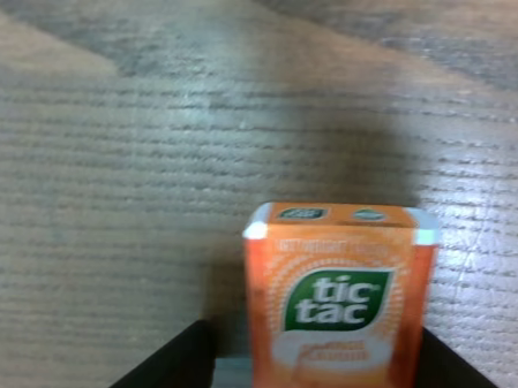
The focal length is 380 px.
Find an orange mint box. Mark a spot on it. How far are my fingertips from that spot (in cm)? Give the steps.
Where the fingertips would meet: at (302, 346), depth ≈ 9.6 cm
Orange mint box: at (340, 258), depth ≈ 7.1 cm
Ahead = object depth - fingertip depth = 7.1 - 9.6 = -2.5 cm
Right of the fingertips ≈ 0.7 cm
Down from the fingertips ≈ -2.6 cm
Total distance = √(ahead² + right² + down²) = √((-2.5)² + 0.7² + (-2.6)²) = 3.7 cm
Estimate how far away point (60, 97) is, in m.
0.08
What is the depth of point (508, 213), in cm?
8.7
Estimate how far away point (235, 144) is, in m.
0.08
